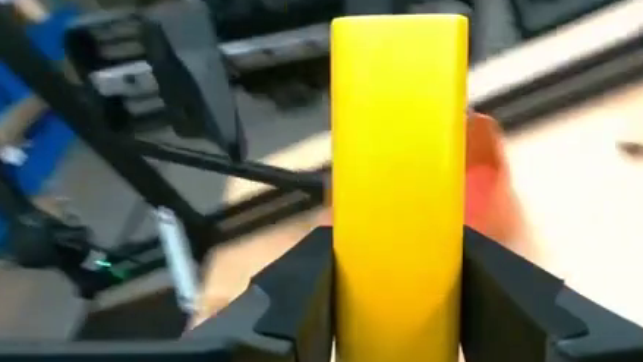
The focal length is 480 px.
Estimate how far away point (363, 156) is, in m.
0.086
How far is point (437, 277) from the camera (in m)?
0.087
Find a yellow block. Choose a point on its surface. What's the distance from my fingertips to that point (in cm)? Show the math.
Where the fingertips would meet: at (394, 244), depth ≈ 10.9 cm
Yellow block: at (399, 52), depth ≈ 8.4 cm
Forward = object depth - fingertip depth = 8.4 - 10.9 = -2.5 cm
Right of the fingertips ≈ -0.2 cm
Down from the fingertips ≈ -3.8 cm
Straight-line distance = √(forward² + right² + down²) = √((-2.5)² + (-0.2)² + (-3.8)²) = 4.6 cm
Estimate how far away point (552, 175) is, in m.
0.528
